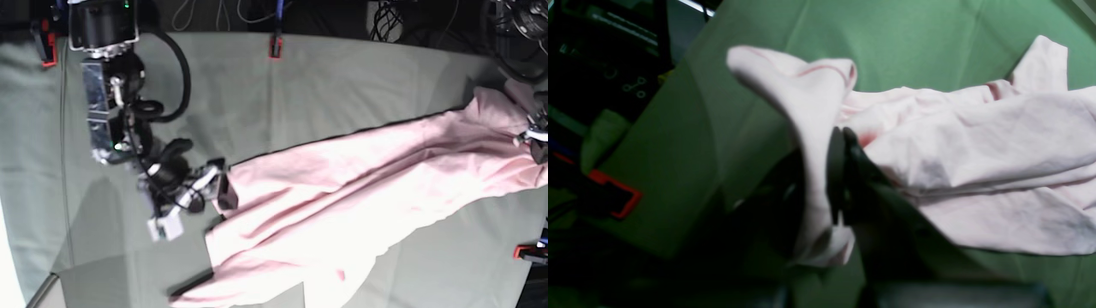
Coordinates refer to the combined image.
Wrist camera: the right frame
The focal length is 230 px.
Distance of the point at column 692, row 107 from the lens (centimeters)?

26.7 centimeters.

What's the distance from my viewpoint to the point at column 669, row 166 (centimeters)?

24.8 centimeters.

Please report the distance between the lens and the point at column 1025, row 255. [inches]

10.2 inches.

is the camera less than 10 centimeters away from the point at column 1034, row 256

No.

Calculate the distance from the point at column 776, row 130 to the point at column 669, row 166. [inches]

4.7 inches.

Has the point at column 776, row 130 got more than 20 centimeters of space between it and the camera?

Yes.

